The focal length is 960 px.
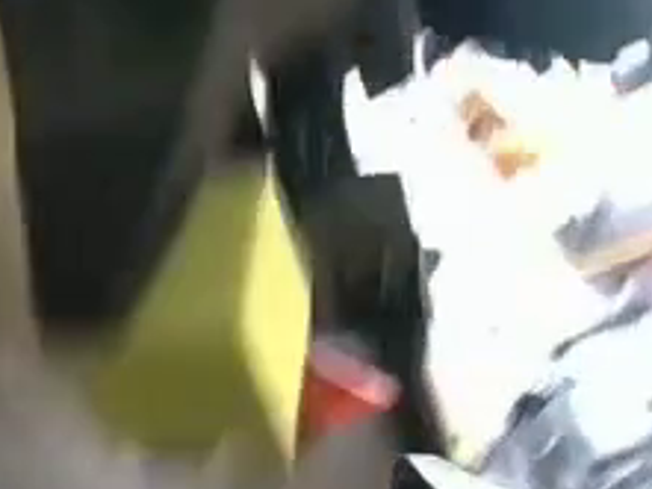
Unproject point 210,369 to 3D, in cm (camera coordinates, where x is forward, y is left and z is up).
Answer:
(11.5, 1.4, -1.5)

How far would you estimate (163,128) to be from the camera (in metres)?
0.12

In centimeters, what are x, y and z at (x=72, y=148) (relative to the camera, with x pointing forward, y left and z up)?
(12.6, 3.4, 1.3)

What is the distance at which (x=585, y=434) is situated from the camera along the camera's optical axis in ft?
9.85

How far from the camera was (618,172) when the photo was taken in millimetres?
3158

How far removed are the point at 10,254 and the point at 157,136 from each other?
0.24 m

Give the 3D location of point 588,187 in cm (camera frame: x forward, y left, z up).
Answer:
(321.1, -77.2, 16.6)

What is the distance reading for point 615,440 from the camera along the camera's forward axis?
2.94 m

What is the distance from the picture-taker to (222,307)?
114mm

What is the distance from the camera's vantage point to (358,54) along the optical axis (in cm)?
19.8

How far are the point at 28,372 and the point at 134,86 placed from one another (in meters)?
0.22

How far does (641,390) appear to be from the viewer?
2.96m

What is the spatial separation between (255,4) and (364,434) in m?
0.42

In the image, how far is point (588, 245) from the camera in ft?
10.37

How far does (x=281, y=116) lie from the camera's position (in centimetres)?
19.4

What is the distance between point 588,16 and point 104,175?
0.11 m

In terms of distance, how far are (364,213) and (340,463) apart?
32.9 cm
